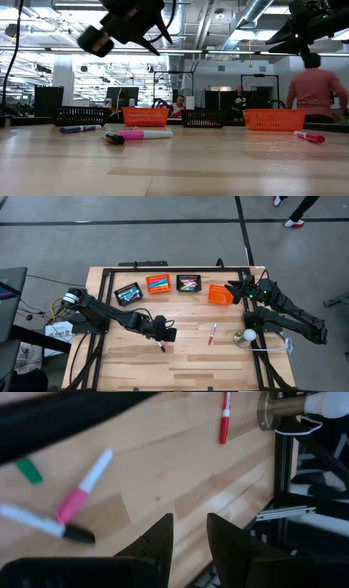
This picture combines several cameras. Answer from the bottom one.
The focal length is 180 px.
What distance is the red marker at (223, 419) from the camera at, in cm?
30.3 cm.

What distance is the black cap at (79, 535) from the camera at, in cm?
18.3 cm.

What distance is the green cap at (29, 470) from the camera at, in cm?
14.9 cm.

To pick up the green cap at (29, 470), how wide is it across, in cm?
1.1 cm.

